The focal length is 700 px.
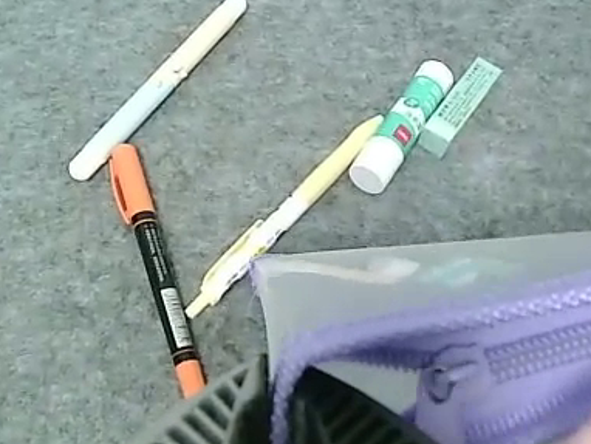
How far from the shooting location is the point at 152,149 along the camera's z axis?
1.163 feet

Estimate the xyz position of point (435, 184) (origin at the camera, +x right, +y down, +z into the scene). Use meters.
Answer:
(0.071, -0.019, 0.353)

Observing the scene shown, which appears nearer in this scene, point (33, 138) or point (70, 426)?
point (70, 426)

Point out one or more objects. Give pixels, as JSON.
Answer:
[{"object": "pouch", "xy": [515, 302]}]

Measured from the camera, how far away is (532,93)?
1.264 ft

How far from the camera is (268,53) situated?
0.389m

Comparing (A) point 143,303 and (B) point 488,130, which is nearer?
(A) point 143,303

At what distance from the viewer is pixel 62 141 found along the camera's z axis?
0.353m

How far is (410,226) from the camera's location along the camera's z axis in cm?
34.2

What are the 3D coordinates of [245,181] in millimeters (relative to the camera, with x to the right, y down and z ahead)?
(-25, -20, 348)

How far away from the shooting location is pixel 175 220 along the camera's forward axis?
0.335 m

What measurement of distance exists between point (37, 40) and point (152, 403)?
0.208m

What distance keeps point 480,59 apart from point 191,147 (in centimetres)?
16.0

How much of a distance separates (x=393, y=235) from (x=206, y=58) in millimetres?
142

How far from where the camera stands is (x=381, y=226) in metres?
0.340

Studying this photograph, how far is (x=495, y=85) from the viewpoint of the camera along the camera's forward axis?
38.7cm

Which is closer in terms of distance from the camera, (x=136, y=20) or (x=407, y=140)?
(x=407, y=140)

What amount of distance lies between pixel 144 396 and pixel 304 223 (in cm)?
10.9
